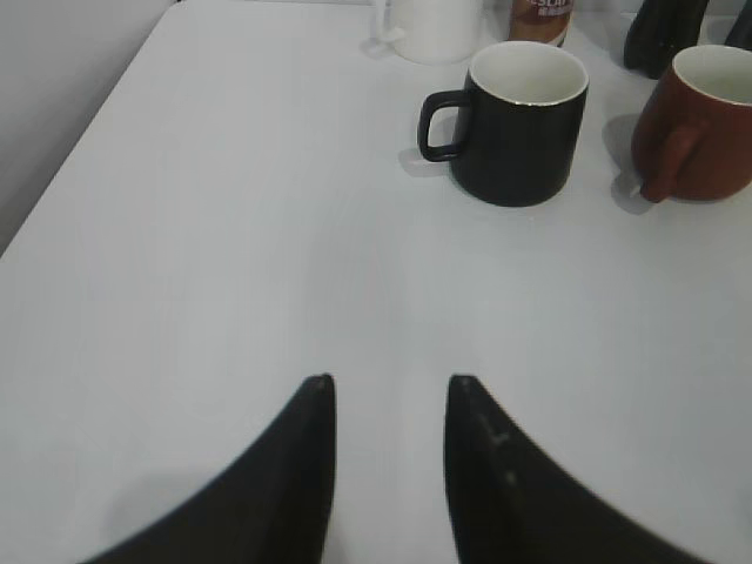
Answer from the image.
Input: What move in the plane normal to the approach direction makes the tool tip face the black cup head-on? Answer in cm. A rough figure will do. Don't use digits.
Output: nine centimetres to the right, three centimetres up
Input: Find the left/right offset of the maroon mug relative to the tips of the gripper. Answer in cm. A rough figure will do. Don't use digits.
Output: twenty-one centimetres to the right
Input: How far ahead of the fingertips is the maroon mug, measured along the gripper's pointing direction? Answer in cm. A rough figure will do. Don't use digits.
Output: twenty-nine centimetres
